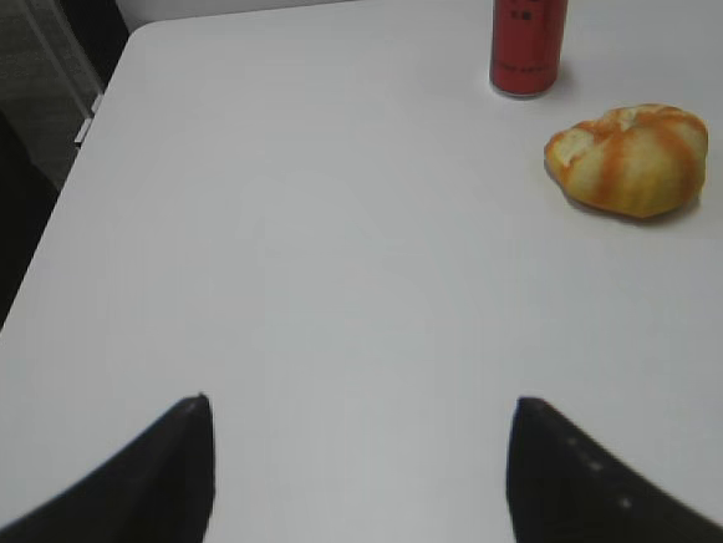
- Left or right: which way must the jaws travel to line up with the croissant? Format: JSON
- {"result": "right"}
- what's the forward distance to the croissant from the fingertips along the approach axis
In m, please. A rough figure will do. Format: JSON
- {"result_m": 0.30}
